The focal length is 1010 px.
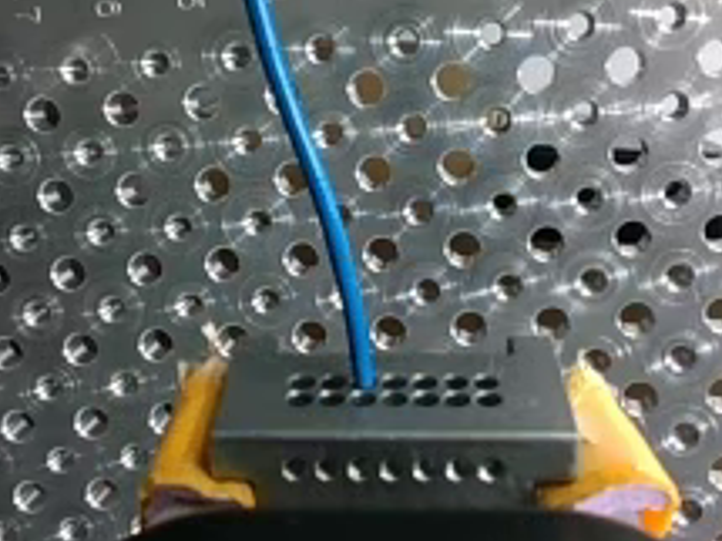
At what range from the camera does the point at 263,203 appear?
0.247m

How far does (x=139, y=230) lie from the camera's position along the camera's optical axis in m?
0.253

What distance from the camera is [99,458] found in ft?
0.882

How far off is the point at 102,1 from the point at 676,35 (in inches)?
5.26

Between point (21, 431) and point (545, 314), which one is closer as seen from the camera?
point (545, 314)

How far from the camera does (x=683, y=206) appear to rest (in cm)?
23.5

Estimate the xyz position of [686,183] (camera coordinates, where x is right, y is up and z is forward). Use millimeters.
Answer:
(76, 20, 234)

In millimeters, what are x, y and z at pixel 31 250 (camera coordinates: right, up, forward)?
(-83, 5, 258)

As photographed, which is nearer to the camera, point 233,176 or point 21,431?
point 233,176

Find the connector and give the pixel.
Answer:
(394, 414)

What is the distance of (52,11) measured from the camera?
0.797 ft

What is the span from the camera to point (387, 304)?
24.9 cm

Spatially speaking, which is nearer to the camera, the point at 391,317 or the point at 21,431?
the point at 391,317

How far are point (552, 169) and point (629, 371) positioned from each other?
0.053 metres

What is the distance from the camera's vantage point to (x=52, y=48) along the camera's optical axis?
0.804ft

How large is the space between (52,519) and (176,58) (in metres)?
0.128

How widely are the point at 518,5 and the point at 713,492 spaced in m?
0.128

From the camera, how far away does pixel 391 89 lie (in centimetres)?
23.7
